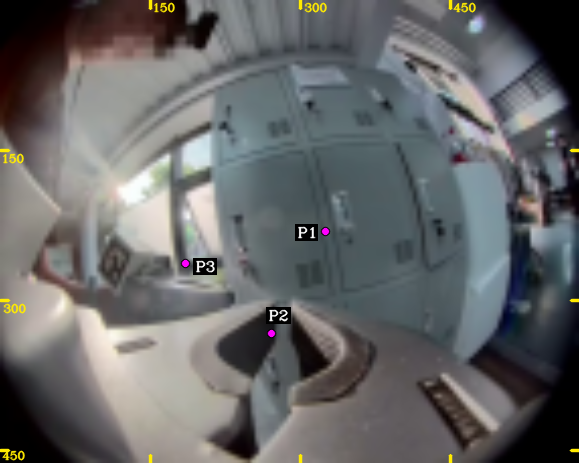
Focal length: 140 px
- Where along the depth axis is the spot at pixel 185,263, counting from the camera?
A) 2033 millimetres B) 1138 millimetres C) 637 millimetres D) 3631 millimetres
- B)
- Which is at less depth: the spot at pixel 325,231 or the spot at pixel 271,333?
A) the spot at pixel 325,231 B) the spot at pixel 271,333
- B)
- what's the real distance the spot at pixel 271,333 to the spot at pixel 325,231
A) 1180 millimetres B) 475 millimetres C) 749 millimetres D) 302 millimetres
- D)
